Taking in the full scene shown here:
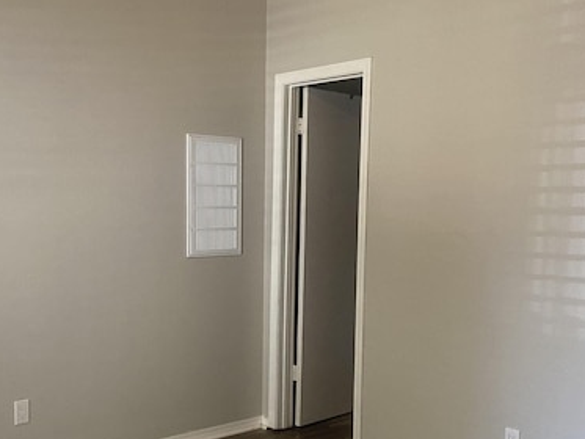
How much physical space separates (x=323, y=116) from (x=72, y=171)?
1.59 metres

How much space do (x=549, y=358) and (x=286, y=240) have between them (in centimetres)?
175

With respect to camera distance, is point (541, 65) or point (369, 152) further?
point (369, 152)

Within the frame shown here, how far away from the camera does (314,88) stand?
423 cm

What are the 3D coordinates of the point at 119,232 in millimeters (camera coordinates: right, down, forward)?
(-908, 71, 3649)

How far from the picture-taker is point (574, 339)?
2.88 metres

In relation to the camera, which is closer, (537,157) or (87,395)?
(537,157)

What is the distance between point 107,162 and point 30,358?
1.05m

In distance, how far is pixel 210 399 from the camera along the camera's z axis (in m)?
4.07

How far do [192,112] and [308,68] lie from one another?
0.70m

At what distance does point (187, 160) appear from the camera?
3908 millimetres

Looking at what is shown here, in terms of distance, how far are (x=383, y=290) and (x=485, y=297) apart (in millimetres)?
587

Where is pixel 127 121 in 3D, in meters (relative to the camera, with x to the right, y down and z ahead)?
(-0.87, -0.51, 3.67)

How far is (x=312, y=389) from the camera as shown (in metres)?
4.39

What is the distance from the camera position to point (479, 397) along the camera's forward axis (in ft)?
10.5

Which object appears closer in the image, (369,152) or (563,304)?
(563,304)

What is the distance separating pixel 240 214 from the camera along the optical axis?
418cm

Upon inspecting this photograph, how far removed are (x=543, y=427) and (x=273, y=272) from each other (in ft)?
6.01

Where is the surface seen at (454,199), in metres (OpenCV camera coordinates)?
(0.75, -0.09, 3.31)

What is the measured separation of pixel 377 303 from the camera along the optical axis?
3.64 metres

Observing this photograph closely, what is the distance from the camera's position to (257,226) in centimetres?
427
